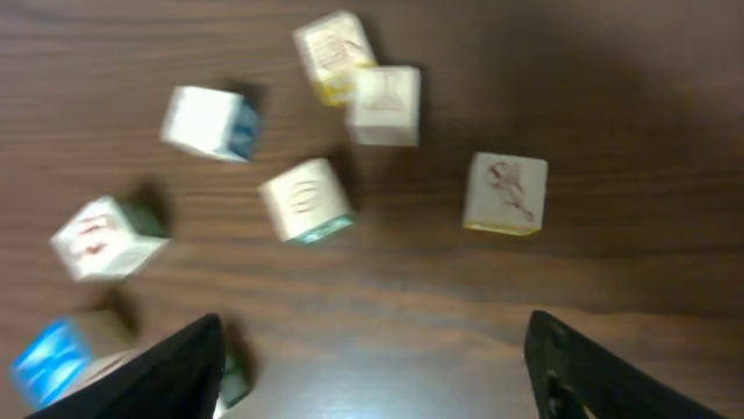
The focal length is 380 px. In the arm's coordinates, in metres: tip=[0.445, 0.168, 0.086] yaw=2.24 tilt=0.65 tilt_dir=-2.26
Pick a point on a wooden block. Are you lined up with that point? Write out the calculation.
Wooden block: pixel (384, 108)
Spot straight below the gripper: (399, 316)
Gap right in the picture ≈ -0.003 m
Gap up in the picture ≈ 0.095 m
Picture right, in the arm's axes = (cos(yaw), sin(yaw)) = (cos(2.24), sin(2.24)) = (-0.620, 0.784)
Picture up, in the arm's axes = (-sin(yaw), cos(yaw)) = (-0.784, -0.620)
Move = gap right × picture right + gap up × picture up = -0.003 × (-0.620, 0.784) + 0.095 × (-0.784, -0.620) = (-0.073, -0.061) m
Goal = tip + move = (0.445, 0.168) + (-0.073, -0.061) = (0.372, 0.107) m
Distance to move = √((-0.073)² + (-0.061)²) = 0.095 m
Lined up (within 0.02 m)? 0.095 ≥ 0.02, so no
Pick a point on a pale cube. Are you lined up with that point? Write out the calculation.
Pale cube: pixel (303, 193)
Spot straight below the gripper: (399, 316)
Gap right in the picture ≈ -0.040 m
Gap up in the picture ≈ 0.056 m
Picture right, in the arm's axes = (cos(yaw), sin(yaw)) = (cos(2.24), sin(2.24)) = (-0.620, 0.784)
Picture up, in the arm's axes = (-sin(yaw), cos(yaw)) = (-0.784, -0.620)
Move = gap right × picture right + gap up × picture up = -0.040 × (-0.620, 0.784) + 0.056 × (-0.784, -0.620) = (-0.019, -0.066) m
Goal = tip + move = (0.445, 0.168) + (-0.019, -0.066) = (0.426, 0.102) m
Distance to move = √((-0.019)² + (-0.066)²) = 0.069 m
Lined up (within 0.02 m)? 0.069 ≥ 0.02, so no
